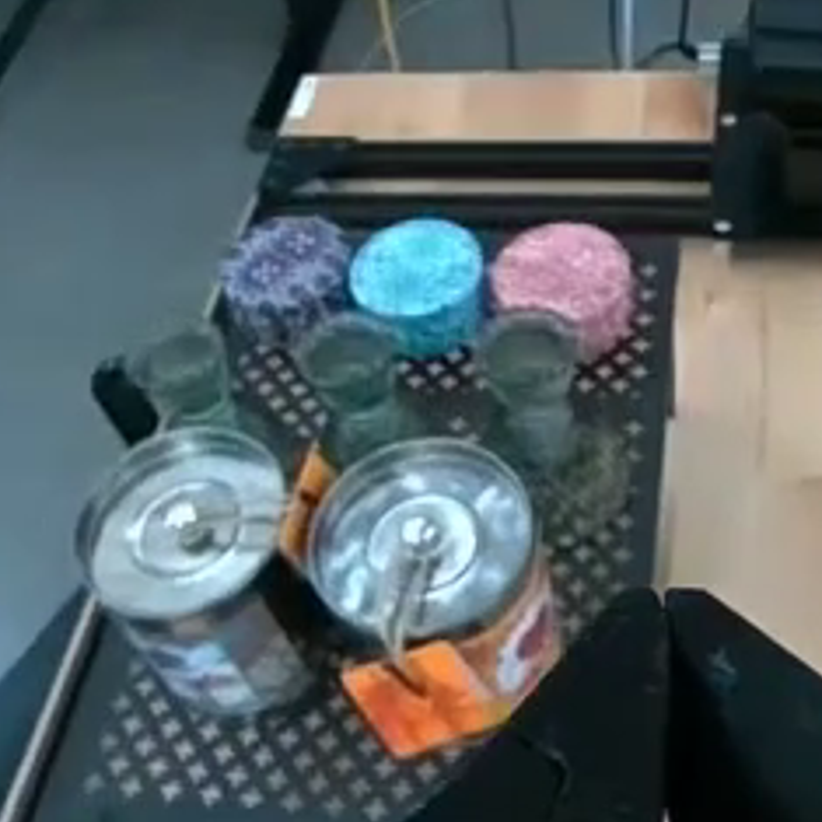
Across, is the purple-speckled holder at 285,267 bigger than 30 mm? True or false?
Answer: true
